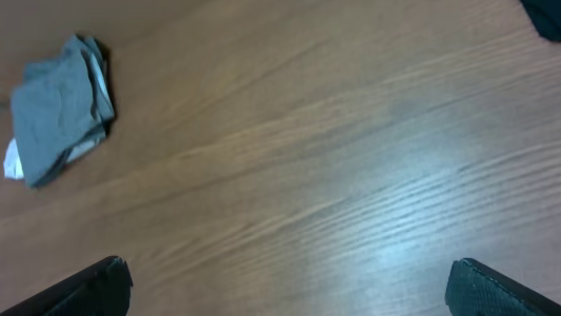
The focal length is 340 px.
### How far into the scene is the spot at column 56, row 47, counting from the camera (cm)?
~84.1 cm

### How far into the scene is the spot at column 175, row 208, counting from the camera (cm)?
~60.4 cm

### How far into the scene is the spot at column 157, row 183, counting from the camera (cm)?
~64.3 cm

### How far into the scene is the spot at column 101, row 96, counting from the camera (cm)?
~75.9 cm

### How far into the scene is the spot at column 331, row 157, counting from the camera (cm)?
~50.6 cm

### How far into the scene is the spot at column 411, row 3, counting from the camera (cm)?
~53.7 cm

### Work out how far the spot at column 443, row 281 is from the camera's viewpoint. (Unit: cm)
~39.1 cm

